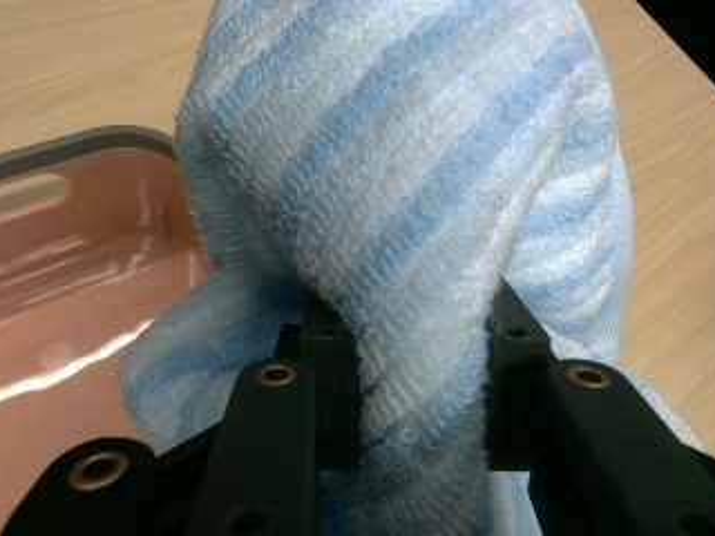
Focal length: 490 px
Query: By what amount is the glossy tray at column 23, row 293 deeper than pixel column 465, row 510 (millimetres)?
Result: 187
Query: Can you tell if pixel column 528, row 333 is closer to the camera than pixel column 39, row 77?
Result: Yes.
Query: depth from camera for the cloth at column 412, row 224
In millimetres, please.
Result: 81
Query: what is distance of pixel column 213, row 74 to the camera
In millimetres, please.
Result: 91
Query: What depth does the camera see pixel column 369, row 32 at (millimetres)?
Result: 85
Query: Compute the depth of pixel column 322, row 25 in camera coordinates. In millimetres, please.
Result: 86
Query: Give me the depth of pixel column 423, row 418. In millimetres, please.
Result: 78
